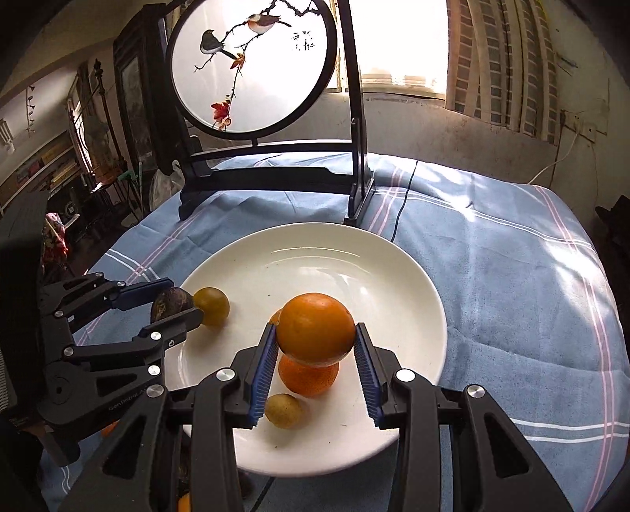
### which one closer to camera, the point at (270,446) or the point at (230,340)? Tell me briefly.
The nearer one is the point at (270,446).

### which one closer to camera, the point at (169,370) or the point at (351,206)? Tell me briefly.
The nearer one is the point at (169,370).

### which one closer to camera, the point at (449,139) or the point at (399,259)? Tell me briefly.
The nearer one is the point at (399,259).

